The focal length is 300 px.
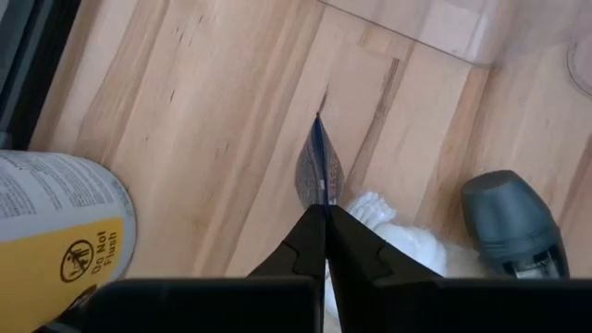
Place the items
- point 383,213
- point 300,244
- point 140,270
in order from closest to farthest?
point 300,244 < point 383,213 < point 140,270

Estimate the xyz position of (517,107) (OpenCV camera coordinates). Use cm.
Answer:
(15.7, -4.4, 21.2)

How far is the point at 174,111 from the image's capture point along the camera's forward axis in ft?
0.74

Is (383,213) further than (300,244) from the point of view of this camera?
Yes

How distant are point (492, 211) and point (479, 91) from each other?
3.57 inches

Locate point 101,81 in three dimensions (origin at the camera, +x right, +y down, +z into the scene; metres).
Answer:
(-0.151, -0.067, 0.227)

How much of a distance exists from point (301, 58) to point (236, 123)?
2.66 inches

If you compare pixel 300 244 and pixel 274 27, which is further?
pixel 274 27

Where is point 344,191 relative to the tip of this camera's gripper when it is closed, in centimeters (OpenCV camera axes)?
(2.3, -0.3, 10.6)

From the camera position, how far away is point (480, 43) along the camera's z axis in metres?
0.21

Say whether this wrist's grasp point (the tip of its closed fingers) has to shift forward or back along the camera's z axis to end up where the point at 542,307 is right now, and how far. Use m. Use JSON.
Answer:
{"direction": "back", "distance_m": 0.075}

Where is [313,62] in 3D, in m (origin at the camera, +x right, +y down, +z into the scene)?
(0.011, -0.079, 0.220)

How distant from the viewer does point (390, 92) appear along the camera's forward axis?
21.6 centimetres

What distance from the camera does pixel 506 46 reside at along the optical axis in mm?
213

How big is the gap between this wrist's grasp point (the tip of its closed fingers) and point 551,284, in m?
0.08

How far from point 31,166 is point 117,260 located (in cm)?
7.9

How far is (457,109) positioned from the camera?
0.702ft

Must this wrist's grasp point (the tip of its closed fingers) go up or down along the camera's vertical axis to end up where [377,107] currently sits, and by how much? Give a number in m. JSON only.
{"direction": "up", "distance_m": 0.064}

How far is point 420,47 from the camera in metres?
0.22

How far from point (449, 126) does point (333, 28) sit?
110 millimetres

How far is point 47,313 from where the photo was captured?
160 millimetres

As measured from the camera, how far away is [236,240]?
0.22 meters

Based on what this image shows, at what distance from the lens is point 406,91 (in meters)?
0.22

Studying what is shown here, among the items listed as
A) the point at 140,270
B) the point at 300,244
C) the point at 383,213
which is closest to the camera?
the point at 300,244

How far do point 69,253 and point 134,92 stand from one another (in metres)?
0.12

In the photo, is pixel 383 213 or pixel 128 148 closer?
pixel 383 213
